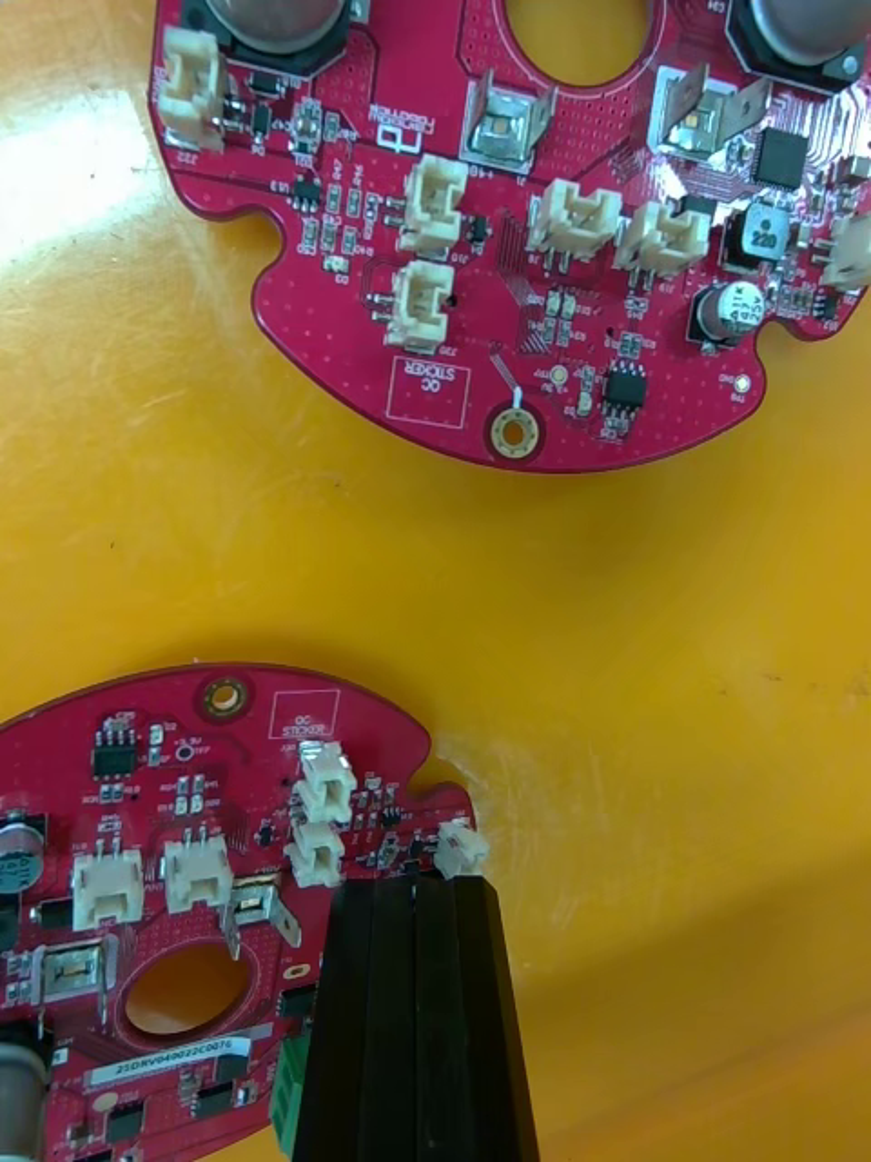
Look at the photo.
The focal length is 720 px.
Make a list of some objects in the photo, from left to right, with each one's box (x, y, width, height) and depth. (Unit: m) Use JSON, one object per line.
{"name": "red circuit board", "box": [0, 665, 474, 497], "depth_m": 0.093}
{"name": "red circuit board", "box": [154, 0, 717, 472], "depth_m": 0.087}

